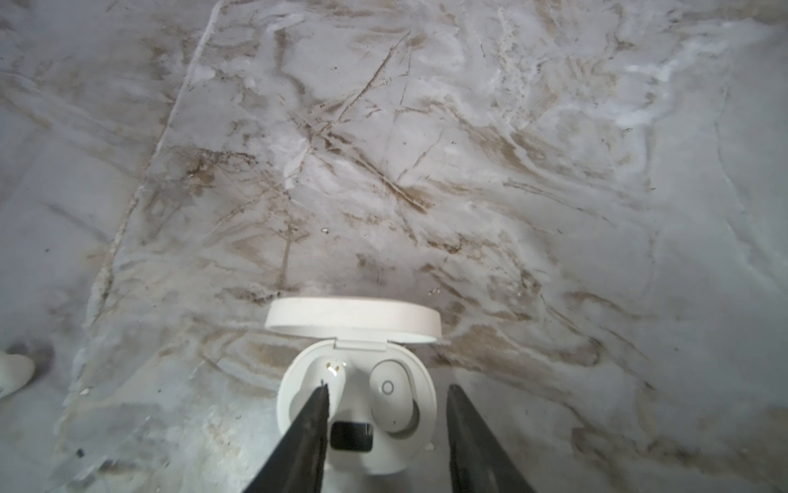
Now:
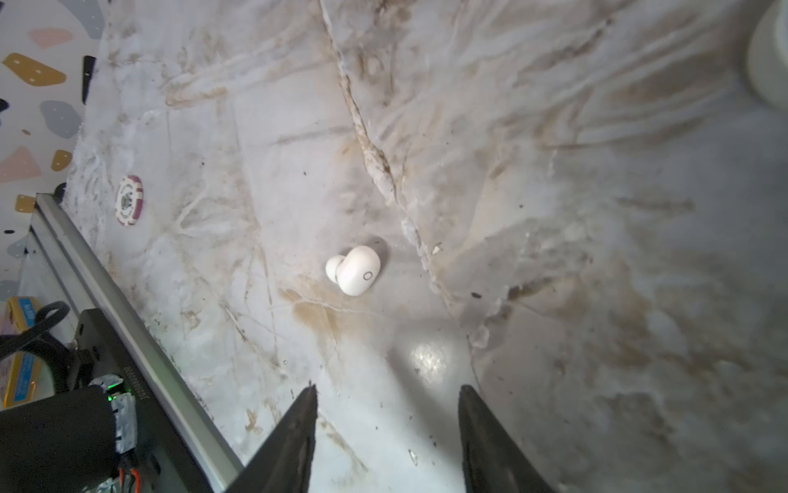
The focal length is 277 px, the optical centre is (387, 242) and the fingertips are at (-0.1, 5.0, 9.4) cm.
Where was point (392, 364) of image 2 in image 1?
out of view
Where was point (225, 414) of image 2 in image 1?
out of view
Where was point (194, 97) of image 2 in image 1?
[21, 107]
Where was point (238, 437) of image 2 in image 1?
out of view
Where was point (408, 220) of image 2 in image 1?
[86, 350]
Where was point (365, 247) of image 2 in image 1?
[24, 359]
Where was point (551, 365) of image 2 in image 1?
out of view
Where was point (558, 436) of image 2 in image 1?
out of view
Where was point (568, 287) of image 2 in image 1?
[140, 481]
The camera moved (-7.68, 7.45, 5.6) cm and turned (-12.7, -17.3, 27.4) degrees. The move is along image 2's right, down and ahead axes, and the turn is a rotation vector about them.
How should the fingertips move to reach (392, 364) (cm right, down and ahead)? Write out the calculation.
In image 1: out of view, so can't triangulate
Depth by eye ≈ 12.1 cm
Right of the camera ≈ 0.2 cm
Down from the camera ≈ 5.0 cm
From the fingertips = (right, down, depth) - fingertips = (0.2, 5.0, 12.1) - (-0.1, 5.0, 9.4) = (0.3, 0.0, 2.7) cm
Would closing now pinch that exact spot? no
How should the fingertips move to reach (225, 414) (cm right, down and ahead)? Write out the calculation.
In image 1: out of view, so can't triangulate
Depth by eye ≈ 16.8 cm
Right of the camera ≈ -9.8 cm
Down from the camera ≈ 9.8 cm
From the fingertips = (right, down, depth) - fingertips = (-9.8, 9.8, 16.8) - (-0.1, 5.0, 9.4) = (-9.7, 4.8, 7.4) cm
Would closing now pinch that exact spot? no
